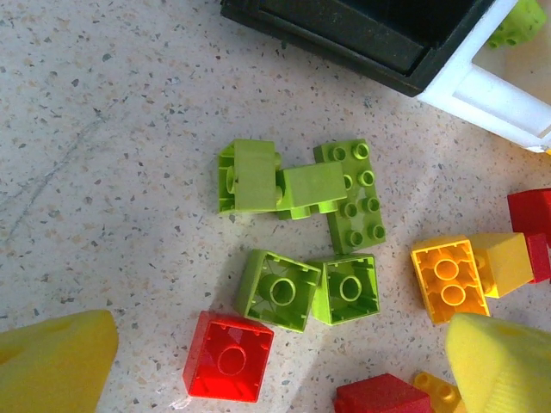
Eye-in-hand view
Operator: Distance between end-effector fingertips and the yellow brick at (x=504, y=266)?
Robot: 0.183 meters from the fingertips.
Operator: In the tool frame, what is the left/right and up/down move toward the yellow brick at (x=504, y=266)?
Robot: Move 0.140 meters right and 0.055 meters down.
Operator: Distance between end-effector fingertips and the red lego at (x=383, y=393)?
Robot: 0.126 meters from the fingertips.
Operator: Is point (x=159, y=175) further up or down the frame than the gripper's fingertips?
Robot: In the frame, point (x=159, y=175) appears further up.
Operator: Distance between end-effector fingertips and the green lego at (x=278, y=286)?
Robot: 0.073 meters from the fingertips.
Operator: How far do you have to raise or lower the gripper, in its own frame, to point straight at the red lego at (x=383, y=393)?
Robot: The gripper's vertical error to the red lego at (x=383, y=393), expressed in its own frame, is 0.101 meters down.
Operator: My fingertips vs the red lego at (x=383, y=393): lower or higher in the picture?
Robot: In the picture, the fingertips appear higher than the red lego at (x=383, y=393).
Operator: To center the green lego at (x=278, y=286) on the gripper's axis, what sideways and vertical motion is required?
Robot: Move the gripper 0.001 meters left and 0.038 meters down.
